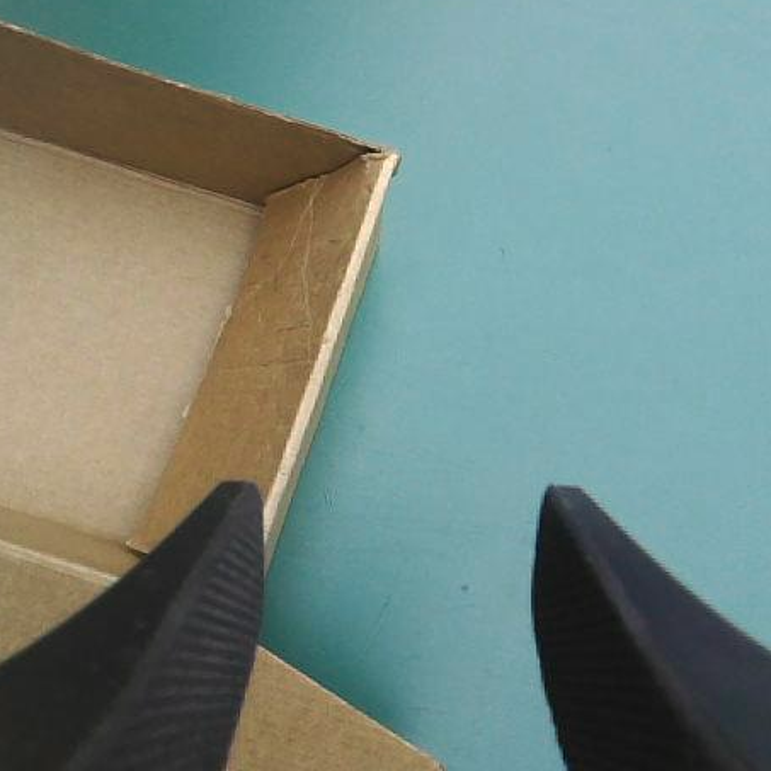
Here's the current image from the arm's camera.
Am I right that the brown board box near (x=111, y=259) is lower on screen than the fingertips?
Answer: no
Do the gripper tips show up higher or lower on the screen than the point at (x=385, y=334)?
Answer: lower
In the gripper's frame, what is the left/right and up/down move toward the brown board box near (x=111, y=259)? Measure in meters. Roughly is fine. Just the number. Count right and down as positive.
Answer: [-0.14, 0.05]
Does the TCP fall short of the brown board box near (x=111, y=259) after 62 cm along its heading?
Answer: no
